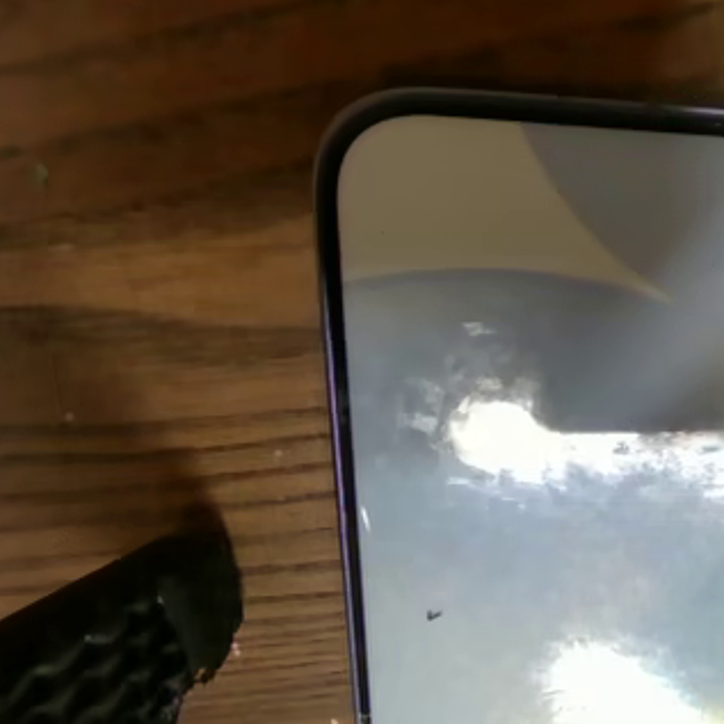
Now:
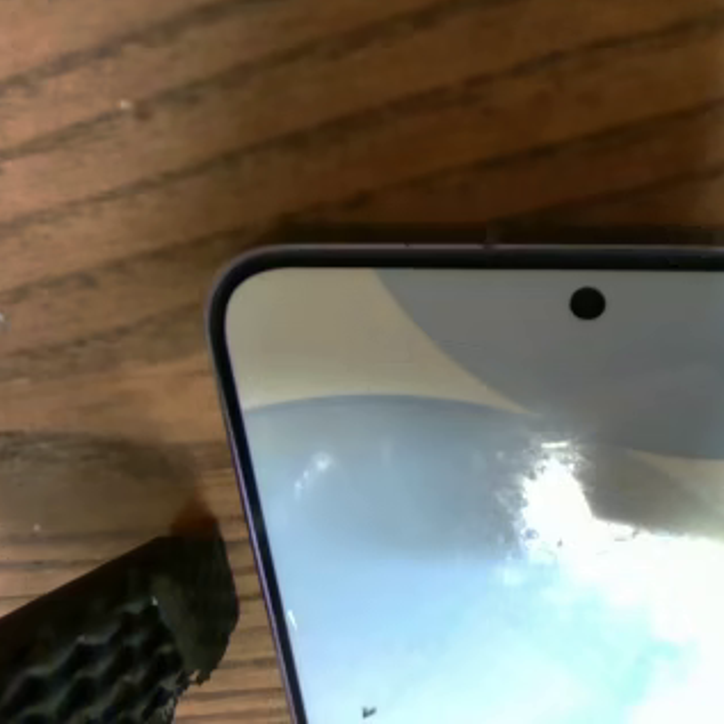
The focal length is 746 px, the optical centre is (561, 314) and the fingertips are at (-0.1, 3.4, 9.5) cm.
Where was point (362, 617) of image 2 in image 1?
[438, 517]
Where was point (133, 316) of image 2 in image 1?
[202, 177]
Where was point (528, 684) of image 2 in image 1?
[603, 591]
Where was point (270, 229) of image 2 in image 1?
[374, 84]
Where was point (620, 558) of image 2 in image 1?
out of view
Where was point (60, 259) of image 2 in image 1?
[122, 104]
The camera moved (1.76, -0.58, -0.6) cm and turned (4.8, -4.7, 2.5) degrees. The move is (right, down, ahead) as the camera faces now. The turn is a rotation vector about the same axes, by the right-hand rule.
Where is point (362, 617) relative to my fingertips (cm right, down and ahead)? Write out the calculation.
Same point in image 1: (438, 517)
Lens distortion: small
With the camera's turn undone = (438, 517) rotated by (-4.8, 4.7, -2.5) degrees = (508, 587)
Shift in x = 508 - 362 = 146 px
Pixels from centre = 508 - 561 = -53 px
Depth = (focal length * move right - pixels from centre * move ahead) / shift = (746 * 1.76 - (-53) * (-0.6)) / 146 = (1312.96 - 31.8) / 146 = 1281.16 / 146 = 8.8 cm
Right of the camera = (x - centre x) * depth / focal length = (362 - 561) * 8.8 / 746 = -2.3 cm
Down from the camera = (y - centre y) * depth / focal length = (617 - 314) * 8.8 / 746 = 3.6 cm
From the fingertips = (right, down, depth) - fingertips = (-2.3, 3.6, 8.8) - (-0.1, 3.4, 9.5) = (-2.2, 0.2, -0.7) cm
Between the fingers? maybe
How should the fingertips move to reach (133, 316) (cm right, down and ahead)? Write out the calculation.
Same point in image 1: (202, 177)
Lens distortion: small
With the camera's turn undone = (202, 177) rotated by (-4.8, 4.7, -2.5) degrees = (274, 258)
Shift in x = 274 - 133 = 141 px
Pixels from centre = 274 - 561 = -287 px
Depth = (focal length * move right - pixels from centre * move ahead) / shift = (746 * 1.76 - (-287) * (-0.6)) / 141 = (1312.96 - 172.2) / 141 = 1140.76 / 141 = 8.1 cm
Right of the camera = (x - centre x) * depth / focal length = (133 - 561) * 8.1 / 746 = -4.6 cm
Down from the camera = (y - centre y) * depth / focal length = (316 - 314) * 8.1 / 746 = 0.0 cm
From the fingertips = (right, down, depth) - fingertips = (-4.6, 0.0, 8.1) - (-0.1, 3.4, 9.5) = (-4.5, -3.4, -1.4) cm
Between the fingers? no
